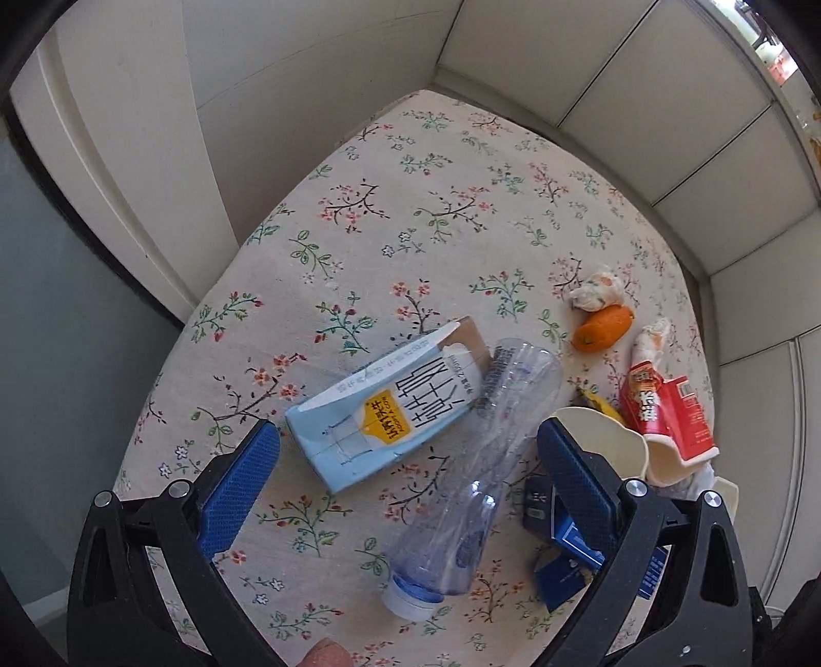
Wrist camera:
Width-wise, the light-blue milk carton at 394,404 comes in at 47 millimetres.
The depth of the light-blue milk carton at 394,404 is 149 millimetres.
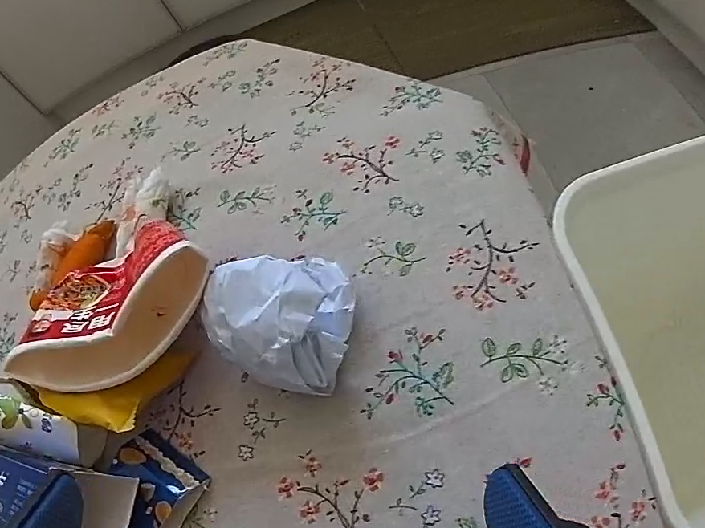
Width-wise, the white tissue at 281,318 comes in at 75 millimetres.
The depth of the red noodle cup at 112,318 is 269 millimetres.
